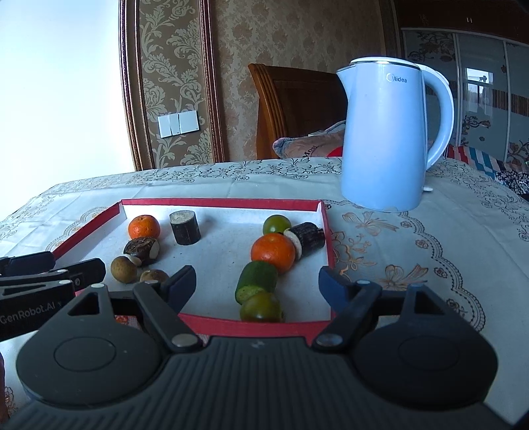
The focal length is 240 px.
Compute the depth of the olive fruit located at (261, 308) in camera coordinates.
Maybe 16.4 centimeters.
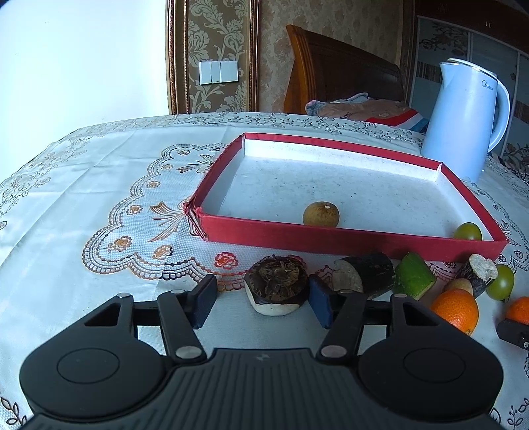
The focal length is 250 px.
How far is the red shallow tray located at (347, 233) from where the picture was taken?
It's 17.4 centimeters away.
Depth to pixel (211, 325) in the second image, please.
The depth is 14.4 centimeters.
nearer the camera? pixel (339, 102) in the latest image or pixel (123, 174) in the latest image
Pixel (123, 174) in the latest image.
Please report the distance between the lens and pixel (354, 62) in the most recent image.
The camera is 134.2 centimeters from pixel (354, 62) in the most recent image.
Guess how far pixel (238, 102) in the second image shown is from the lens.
About 95.8 centimeters.
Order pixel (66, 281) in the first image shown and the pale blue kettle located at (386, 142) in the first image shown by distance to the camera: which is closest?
Pixel (66, 281) in the first image shown is closest.
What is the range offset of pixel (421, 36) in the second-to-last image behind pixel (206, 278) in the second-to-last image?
Pixel (421, 36) in the second-to-last image sits 194.0 centimeters further back.
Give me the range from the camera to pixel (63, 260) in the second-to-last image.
Close to 24.2 centimeters.
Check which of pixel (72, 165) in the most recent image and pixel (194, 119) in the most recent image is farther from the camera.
Pixel (194, 119) in the most recent image is the farther one.
